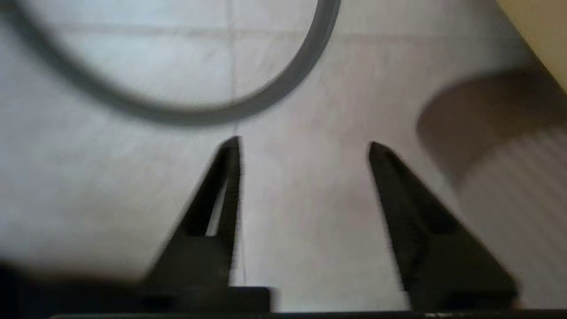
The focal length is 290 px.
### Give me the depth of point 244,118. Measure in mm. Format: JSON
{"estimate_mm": 310}

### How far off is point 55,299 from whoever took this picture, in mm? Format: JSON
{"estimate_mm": 469}

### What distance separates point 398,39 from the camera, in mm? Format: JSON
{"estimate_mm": 271}

